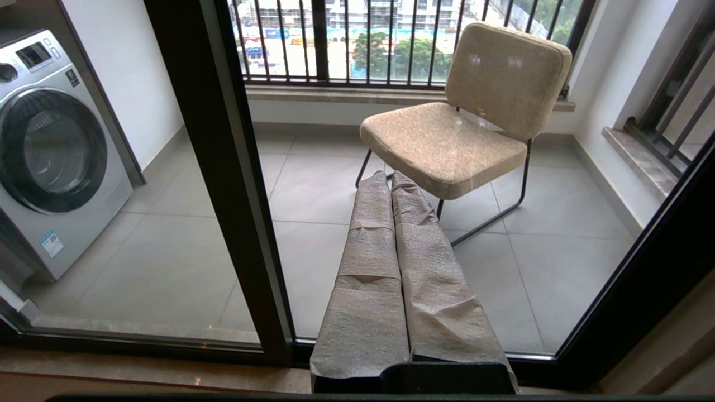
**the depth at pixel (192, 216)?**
1.66m

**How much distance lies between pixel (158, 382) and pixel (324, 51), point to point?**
1.66m

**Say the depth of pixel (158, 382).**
1.10m

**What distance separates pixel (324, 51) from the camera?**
1.94m

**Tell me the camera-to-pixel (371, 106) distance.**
1.96m

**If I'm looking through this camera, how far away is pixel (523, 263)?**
1.44m

